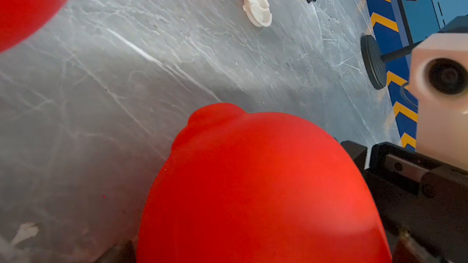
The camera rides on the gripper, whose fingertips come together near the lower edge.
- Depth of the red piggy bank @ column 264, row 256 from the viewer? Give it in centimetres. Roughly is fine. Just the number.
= 7
